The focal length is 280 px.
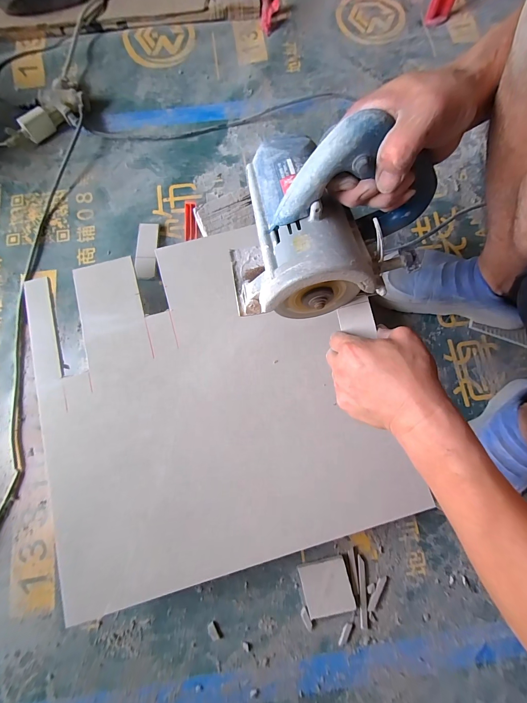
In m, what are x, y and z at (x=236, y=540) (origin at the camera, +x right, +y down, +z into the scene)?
(-0.036, 0.253, 0.369)

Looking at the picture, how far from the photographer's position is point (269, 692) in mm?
389

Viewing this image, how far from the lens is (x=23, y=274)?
50.4 centimetres

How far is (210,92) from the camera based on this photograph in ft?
1.951

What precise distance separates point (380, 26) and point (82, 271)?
0.859m

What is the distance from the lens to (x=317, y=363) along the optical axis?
42.6cm

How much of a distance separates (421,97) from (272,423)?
36.9cm

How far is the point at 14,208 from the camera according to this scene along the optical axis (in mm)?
532

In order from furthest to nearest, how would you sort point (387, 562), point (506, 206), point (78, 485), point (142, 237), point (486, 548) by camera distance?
1. point (142, 237)
2. point (387, 562)
3. point (78, 485)
4. point (506, 206)
5. point (486, 548)

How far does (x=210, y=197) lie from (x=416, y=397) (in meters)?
0.520

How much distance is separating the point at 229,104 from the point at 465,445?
0.737m

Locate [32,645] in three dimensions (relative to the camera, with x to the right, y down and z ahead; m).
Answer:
(-0.337, 0.429, 0.404)

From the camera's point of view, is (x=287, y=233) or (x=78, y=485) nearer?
(x=287, y=233)

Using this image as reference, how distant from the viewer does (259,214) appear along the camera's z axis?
29.6 centimetres

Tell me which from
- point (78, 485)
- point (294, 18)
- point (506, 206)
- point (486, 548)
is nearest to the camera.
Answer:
point (486, 548)

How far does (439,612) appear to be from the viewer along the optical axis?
0.407 metres

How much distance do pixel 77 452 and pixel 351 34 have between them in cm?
102.2

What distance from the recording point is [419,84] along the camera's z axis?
194 millimetres

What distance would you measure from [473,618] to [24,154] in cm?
111.8

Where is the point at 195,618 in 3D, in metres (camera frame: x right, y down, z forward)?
(-0.099, 0.393, 0.407)

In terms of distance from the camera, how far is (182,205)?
541 millimetres

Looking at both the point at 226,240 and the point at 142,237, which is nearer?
the point at 226,240

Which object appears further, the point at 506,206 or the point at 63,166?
the point at 63,166
